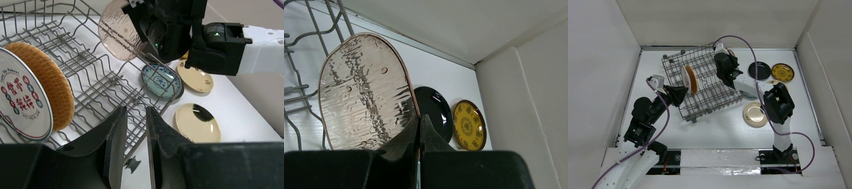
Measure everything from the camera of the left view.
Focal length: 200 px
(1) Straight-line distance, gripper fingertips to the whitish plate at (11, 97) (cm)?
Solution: about 31.4 cm
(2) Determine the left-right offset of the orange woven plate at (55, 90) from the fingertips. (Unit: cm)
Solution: 13.5 cm to the left
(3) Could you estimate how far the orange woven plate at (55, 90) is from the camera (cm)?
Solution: about 32.1 cm
